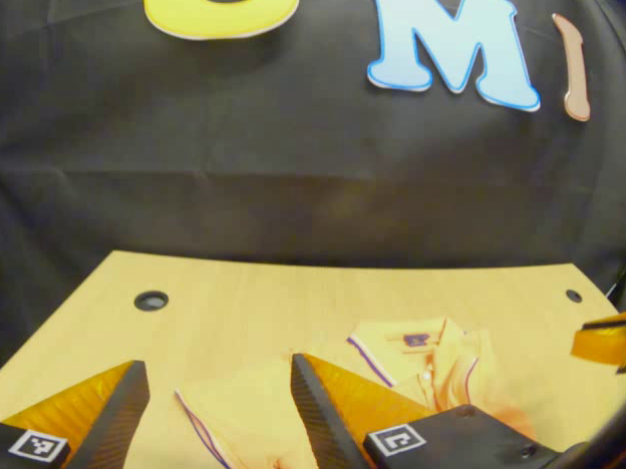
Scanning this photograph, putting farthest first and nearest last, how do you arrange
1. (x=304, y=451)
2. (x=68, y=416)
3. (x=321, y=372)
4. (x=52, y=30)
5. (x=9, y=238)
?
(x=9, y=238) → (x=52, y=30) → (x=304, y=451) → (x=321, y=372) → (x=68, y=416)

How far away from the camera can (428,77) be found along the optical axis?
525mm

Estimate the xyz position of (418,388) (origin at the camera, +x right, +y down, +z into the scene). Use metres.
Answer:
(0.144, 0.207, 0.337)

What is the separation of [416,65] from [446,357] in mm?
552

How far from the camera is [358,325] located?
0.461 m

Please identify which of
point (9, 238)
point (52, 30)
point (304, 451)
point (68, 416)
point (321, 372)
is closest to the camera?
point (68, 416)

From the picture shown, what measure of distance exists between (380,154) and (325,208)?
6.02 inches

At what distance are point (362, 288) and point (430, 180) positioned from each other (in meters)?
0.264

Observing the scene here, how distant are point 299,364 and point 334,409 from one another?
1.62 inches

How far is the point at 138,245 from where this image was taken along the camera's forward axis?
1.920 feet

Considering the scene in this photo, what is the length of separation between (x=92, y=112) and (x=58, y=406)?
2.090 feet

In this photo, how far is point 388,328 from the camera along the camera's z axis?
0.454 m

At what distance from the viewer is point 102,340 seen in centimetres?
36.1

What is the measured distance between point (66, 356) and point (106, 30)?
701mm

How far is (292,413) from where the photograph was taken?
1.007 feet

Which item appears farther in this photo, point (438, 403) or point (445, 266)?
point (445, 266)

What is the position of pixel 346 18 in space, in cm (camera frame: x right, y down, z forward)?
(10.2, -45.3, 48.3)

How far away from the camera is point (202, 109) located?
50.8cm

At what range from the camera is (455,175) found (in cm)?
59.6

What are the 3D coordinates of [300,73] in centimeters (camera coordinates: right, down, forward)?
(-0.4, -32.1, 50.7)

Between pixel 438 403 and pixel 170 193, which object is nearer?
pixel 438 403

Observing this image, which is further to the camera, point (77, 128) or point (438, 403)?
point (77, 128)

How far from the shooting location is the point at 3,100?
427 mm
